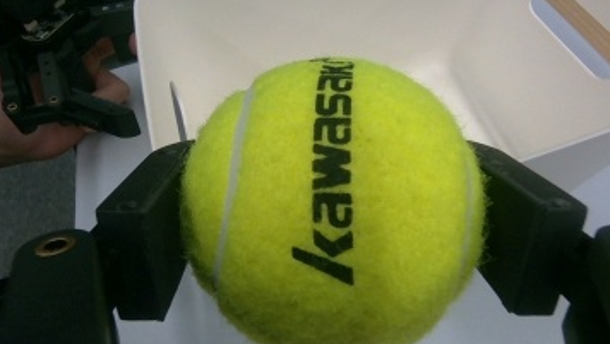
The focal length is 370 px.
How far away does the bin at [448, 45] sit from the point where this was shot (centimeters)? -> ~33.8 cm
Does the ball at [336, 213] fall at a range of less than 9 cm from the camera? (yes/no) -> yes
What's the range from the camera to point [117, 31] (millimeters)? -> ~275 mm
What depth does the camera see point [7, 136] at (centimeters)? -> ~27.3 cm
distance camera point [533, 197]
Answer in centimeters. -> ~7.5 cm
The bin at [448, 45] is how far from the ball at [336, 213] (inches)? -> ~12.7 in
